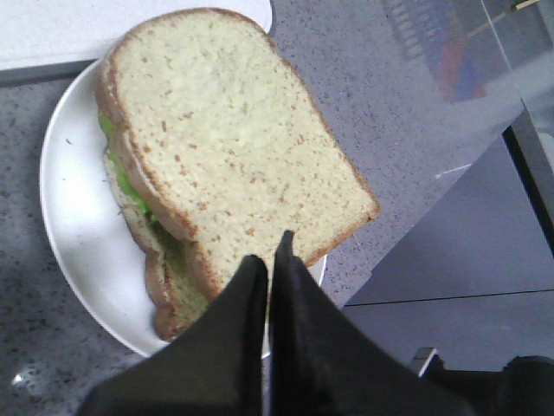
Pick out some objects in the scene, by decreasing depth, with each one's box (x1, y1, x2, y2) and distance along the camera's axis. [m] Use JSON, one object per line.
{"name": "white cutting board", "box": [0, 0, 272, 76], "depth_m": 0.205}
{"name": "white plate", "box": [40, 62, 167, 356], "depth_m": 0.203}
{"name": "sandwich", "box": [95, 9, 379, 340], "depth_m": 0.198}

